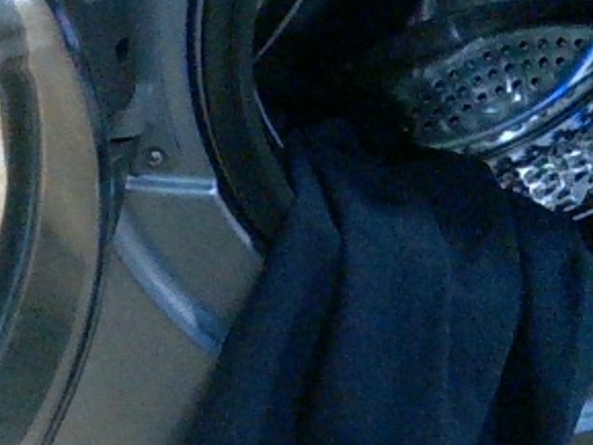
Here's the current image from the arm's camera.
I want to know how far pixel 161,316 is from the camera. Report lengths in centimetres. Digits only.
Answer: 48.9
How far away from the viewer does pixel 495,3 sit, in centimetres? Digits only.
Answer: 85.2
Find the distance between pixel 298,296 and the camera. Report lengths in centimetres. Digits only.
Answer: 48.0
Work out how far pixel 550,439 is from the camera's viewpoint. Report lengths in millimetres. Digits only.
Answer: 491
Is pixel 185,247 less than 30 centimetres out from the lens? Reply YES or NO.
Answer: NO
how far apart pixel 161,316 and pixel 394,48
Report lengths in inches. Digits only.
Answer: 18.6
